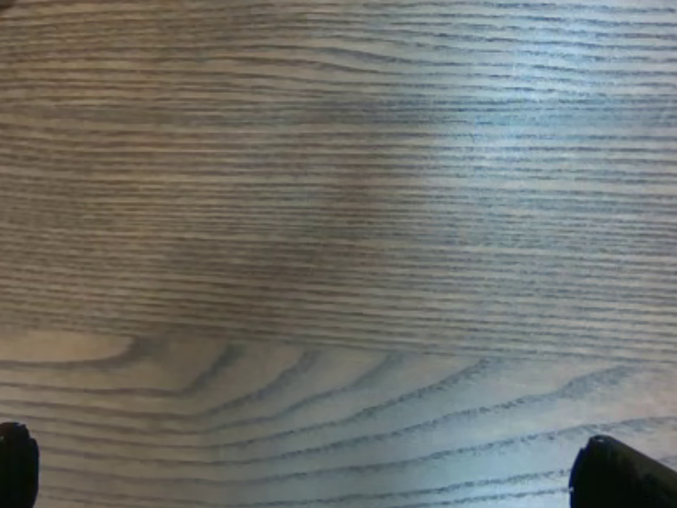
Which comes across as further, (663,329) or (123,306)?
(123,306)

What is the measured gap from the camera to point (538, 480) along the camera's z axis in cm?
21.1

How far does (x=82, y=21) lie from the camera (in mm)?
205

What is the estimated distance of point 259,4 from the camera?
19.8cm

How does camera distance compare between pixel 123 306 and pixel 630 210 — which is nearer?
pixel 630 210

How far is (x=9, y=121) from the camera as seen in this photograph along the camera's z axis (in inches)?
8.41

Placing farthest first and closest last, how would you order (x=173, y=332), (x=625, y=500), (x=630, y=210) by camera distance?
1. (x=173, y=332)
2. (x=630, y=210)
3. (x=625, y=500)

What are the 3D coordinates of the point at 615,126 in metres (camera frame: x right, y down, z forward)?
(0.091, -0.042, 0.191)

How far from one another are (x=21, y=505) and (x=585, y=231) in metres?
0.18

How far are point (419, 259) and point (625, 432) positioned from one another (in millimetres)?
95

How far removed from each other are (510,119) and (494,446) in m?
0.12

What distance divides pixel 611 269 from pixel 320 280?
10.1 centimetres

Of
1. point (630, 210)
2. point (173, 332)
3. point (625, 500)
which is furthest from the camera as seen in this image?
point (173, 332)

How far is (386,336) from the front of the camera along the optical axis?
0.687 ft

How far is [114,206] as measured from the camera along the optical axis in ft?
0.70

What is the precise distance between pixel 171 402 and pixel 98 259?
0.06m

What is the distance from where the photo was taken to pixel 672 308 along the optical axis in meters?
0.20

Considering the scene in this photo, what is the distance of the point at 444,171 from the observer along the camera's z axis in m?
0.20

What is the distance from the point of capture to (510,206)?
19.8 cm

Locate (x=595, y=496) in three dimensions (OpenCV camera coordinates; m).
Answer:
(0.041, 0.038, 0.091)

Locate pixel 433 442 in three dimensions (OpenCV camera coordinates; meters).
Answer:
(0.035, 0.070, 0.213)

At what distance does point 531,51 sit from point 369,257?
88 mm

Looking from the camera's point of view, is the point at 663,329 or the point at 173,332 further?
the point at 173,332
